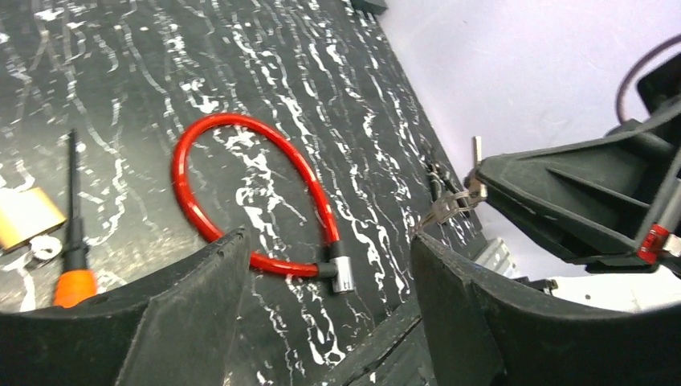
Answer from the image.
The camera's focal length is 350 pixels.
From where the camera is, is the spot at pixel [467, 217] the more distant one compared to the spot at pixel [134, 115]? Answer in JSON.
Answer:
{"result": true}
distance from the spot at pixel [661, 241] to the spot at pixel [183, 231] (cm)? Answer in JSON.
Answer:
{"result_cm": 33.1}
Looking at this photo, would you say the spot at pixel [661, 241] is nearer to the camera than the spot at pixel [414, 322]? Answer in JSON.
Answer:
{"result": true}
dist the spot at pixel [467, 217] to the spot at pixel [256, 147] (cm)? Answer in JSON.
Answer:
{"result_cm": 49.0}
